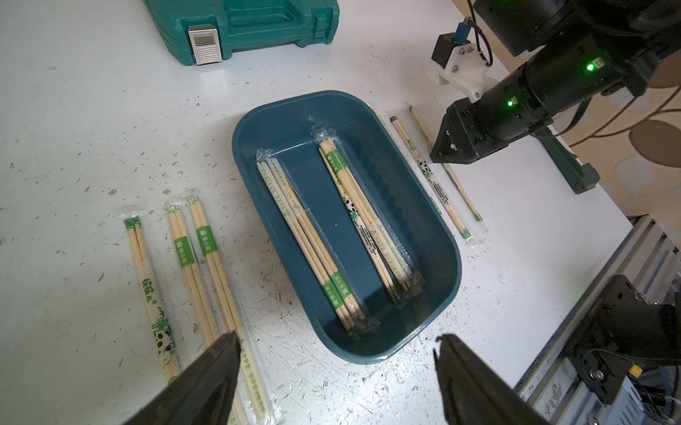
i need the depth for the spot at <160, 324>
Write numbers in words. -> two hundred three millimetres
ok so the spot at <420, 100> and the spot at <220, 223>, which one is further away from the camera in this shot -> the spot at <420, 100>
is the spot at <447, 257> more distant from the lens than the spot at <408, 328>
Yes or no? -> yes
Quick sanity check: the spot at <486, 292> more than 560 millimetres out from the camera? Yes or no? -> no
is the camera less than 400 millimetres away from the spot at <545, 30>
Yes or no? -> yes
